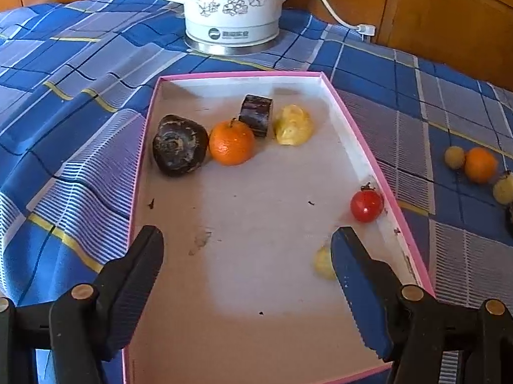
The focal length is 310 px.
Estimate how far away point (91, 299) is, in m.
0.067
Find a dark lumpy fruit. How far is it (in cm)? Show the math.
Pixel: (180, 142)
Edge pixels: (170, 176), (188, 119)
Apparent size = √((188 - 170)² + (176 - 119)²) = 60 px
Physical size ≈ 5.0 cm
Distance from the camera = focal length · physical size / apparent size = 310 · 5.0 / 60 = 25.8 cm
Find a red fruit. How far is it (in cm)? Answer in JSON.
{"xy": [366, 202], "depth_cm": 21.9}
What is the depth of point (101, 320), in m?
0.063
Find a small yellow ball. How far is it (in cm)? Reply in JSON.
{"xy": [454, 155], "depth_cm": 27.7}
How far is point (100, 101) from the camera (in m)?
0.328
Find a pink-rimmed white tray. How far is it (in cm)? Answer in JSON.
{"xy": [241, 321], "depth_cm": 17.1}
